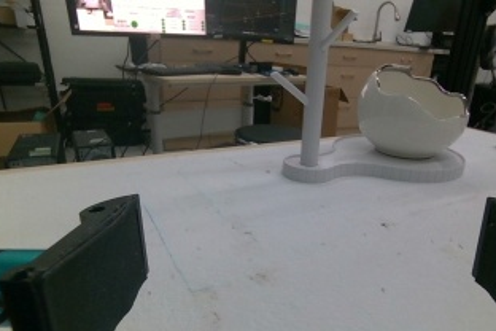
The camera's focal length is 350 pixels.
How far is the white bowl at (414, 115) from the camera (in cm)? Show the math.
Physical size ≈ 12.2 cm
Edge pixels: (361, 93), (453, 139)
Size in the image = √((453 - 361)² + (139 - 93)²) = 103 px
Distance = focal length × physical size / size in the image = 350 × 12.2 / 103 = 41.5 cm
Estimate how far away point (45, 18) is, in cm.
251.5
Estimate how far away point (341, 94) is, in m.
2.568
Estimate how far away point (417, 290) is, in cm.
21.4
